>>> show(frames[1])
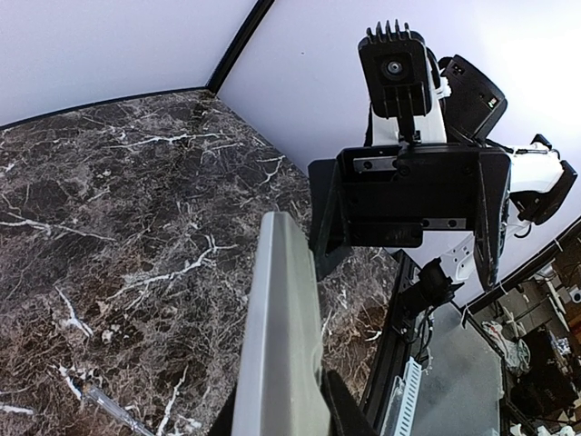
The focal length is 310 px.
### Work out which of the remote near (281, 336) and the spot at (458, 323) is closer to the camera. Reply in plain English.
Between the remote near (281, 336) and the spot at (458, 323), the one more in the foreground is the remote near (281, 336).

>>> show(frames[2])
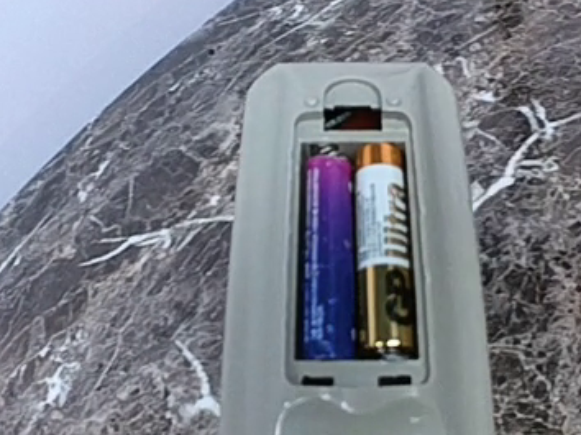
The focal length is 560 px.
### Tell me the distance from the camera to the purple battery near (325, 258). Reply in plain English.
The purple battery near (325, 258) has a depth from the camera of 102 millimeters.

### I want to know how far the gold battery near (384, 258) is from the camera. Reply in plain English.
The gold battery near (384, 258) appears at a camera distance of 101 millimeters.

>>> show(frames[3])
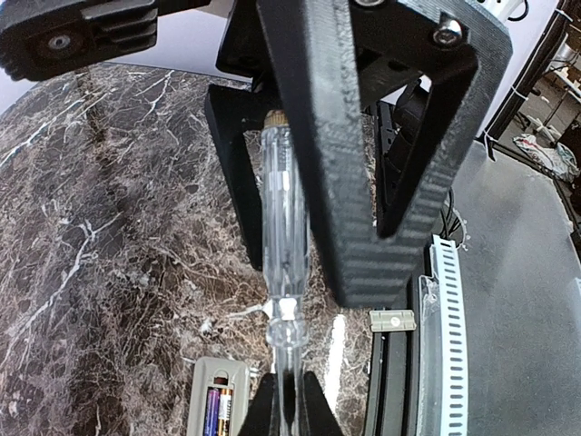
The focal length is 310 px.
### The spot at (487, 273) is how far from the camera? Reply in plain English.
Measured from the camera, the spot at (487, 273) is 376 millimeters away.

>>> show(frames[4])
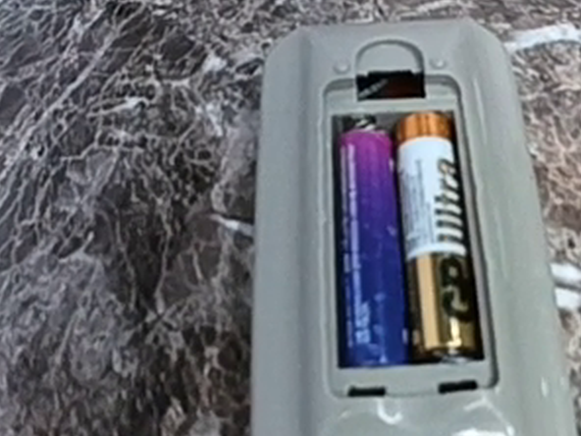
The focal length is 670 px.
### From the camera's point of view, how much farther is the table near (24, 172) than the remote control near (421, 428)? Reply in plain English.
Subtracting the depth of the remote control near (421, 428) from that of the table near (24, 172) gives 59 millimeters.

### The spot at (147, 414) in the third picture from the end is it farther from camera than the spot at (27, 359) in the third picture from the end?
nope

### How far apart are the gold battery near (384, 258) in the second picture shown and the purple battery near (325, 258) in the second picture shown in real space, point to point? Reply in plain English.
Between the gold battery near (384, 258) in the second picture shown and the purple battery near (325, 258) in the second picture shown, the distance is 11 millimeters.

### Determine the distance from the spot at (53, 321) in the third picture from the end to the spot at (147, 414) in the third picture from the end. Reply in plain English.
Between the spot at (53, 321) in the third picture from the end and the spot at (147, 414) in the third picture from the end, the distance is 124 millimeters.

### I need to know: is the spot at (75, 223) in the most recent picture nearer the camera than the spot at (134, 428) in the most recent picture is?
nope

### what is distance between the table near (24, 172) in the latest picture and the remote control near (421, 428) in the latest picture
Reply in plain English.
The distance of the table near (24, 172) in the latest picture from the remote control near (421, 428) in the latest picture is about 106 millimeters.

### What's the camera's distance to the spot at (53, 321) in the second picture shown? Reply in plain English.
Measured from the camera, the spot at (53, 321) in the second picture shown is 368 millimeters away.

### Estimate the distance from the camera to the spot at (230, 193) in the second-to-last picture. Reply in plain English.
The spot at (230, 193) in the second-to-last picture appears at a camera distance of 117 millimeters.

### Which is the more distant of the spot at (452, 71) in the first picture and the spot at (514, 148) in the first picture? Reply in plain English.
Looking at the spot at (452, 71) in the first picture and the spot at (514, 148) in the first picture, the one further back is the spot at (514, 148) in the first picture.

